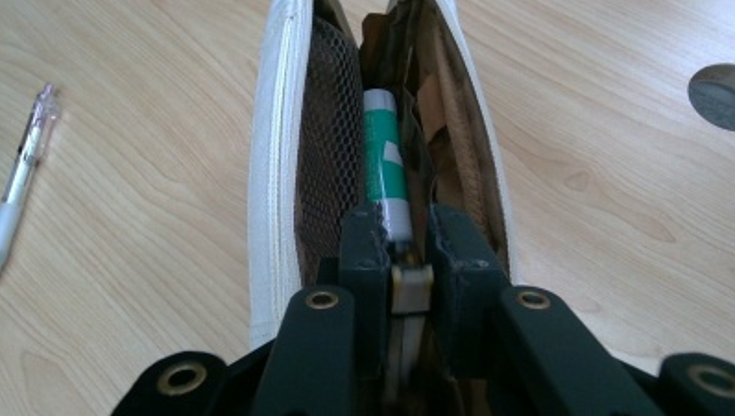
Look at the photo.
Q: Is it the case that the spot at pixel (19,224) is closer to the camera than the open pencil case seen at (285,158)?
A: no
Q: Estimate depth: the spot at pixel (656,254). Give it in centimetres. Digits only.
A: 21.4
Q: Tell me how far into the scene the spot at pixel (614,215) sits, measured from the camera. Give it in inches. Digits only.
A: 8.8
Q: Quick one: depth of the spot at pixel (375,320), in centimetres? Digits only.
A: 7.2
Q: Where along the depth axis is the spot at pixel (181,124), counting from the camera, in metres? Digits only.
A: 0.276
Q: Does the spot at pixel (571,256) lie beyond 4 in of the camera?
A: yes
